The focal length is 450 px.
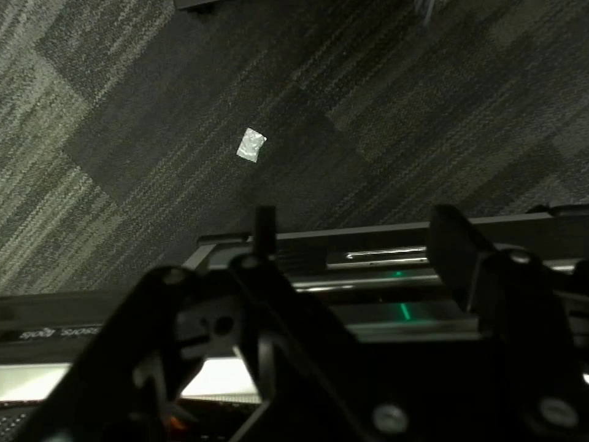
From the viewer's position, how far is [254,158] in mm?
992

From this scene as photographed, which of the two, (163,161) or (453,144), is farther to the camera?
(163,161)

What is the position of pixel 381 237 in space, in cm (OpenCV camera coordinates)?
(14.9, 2.8, 76.7)

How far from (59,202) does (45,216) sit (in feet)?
0.20

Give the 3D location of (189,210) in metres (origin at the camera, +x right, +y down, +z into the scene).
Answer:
(-0.249, -0.026, 1.060)

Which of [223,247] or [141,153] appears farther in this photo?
[141,153]

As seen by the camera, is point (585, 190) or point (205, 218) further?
point (205, 218)

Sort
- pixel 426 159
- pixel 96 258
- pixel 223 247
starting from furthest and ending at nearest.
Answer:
pixel 96 258 → pixel 426 159 → pixel 223 247

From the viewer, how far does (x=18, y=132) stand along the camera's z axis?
3.515ft

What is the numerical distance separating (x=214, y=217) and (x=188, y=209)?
0.07 m

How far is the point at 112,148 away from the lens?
3.423 feet

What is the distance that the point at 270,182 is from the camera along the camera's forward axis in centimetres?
100.4

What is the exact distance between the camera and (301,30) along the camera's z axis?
35.15 inches

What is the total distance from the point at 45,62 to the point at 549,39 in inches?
41.20

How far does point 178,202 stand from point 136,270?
0.737ft

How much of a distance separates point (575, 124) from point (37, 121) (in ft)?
3.82

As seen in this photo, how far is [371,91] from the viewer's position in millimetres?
907

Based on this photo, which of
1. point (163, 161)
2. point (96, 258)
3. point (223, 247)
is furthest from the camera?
point (96, 258)

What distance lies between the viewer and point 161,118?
1.00 m

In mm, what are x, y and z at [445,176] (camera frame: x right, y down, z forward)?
(314, -93, 934)

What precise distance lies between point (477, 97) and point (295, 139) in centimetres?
37.2

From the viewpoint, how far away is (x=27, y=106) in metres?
1.04

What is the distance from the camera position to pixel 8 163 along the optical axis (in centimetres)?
110.1
